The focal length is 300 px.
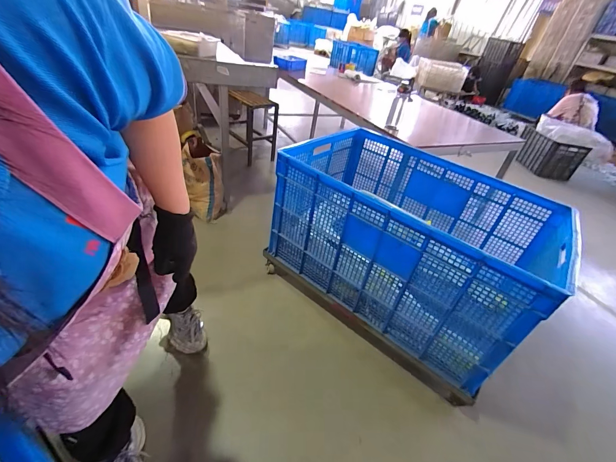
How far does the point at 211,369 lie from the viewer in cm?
115.3

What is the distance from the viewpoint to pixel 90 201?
8.01 inches

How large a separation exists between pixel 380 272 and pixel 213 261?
83.3 centimetres

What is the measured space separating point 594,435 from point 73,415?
1.567 meters

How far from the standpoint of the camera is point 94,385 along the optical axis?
557 mm

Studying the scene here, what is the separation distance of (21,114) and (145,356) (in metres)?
1.200

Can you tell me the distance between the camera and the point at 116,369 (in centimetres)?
59.7

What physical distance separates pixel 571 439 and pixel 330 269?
3.342 feet

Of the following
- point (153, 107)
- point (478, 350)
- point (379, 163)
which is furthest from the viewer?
point (379, 163)

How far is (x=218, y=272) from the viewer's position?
1.492 m

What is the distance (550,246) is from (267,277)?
1.276m

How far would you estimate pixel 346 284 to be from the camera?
4.253 ft

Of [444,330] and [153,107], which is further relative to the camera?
[444,330]

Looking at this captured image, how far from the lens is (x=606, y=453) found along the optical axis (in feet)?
3.260

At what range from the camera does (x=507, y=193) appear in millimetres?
1357

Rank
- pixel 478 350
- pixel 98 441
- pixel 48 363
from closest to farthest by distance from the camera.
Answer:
pixel 48 363, pixel 98 441, pixel 478 350

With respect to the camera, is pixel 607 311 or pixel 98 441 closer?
pixel 98 441

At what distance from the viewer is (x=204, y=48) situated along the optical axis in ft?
5.049

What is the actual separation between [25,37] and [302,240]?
125.9 centimetres

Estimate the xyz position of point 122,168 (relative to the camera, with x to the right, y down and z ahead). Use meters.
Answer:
(-0.163, -0.055, 0.266)

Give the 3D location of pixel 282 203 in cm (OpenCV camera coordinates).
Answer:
(-11.2, -12.1, 135.0)

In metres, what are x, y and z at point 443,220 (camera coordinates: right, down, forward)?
(0.704, -0.056, 1.584)

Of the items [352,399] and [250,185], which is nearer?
[352,399]
